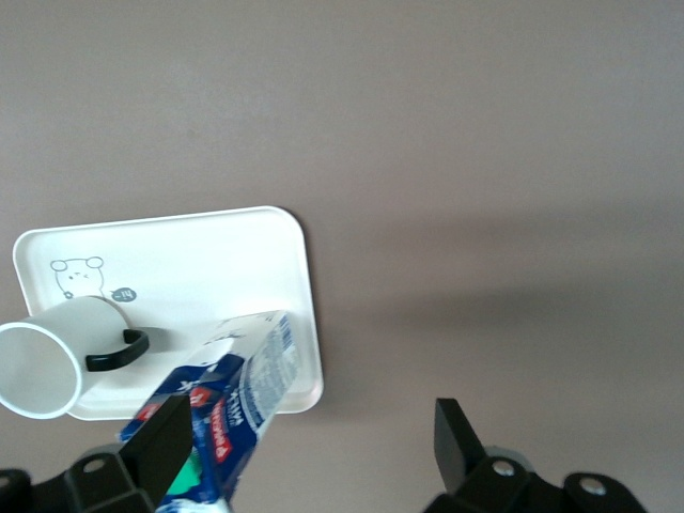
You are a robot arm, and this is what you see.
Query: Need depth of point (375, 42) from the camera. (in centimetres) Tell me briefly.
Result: Relative to the camera, point (375, 42) sits at a depth of 35.4 centimetres.
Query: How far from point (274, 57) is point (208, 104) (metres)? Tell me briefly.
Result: Measured point to point, point (208, 104) and point (274, 57) are 0.074 metres apart.
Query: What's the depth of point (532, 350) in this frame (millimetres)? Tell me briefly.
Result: Seen from the camera, point (532, 350) lies at a depth of 407 millimetres.
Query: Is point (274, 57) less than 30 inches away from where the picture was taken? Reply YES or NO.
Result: YES.
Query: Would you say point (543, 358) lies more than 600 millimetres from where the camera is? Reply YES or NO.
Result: NO.
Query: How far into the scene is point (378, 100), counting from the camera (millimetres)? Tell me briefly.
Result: Point (378, 100) sits 366 millimetres from the camera.
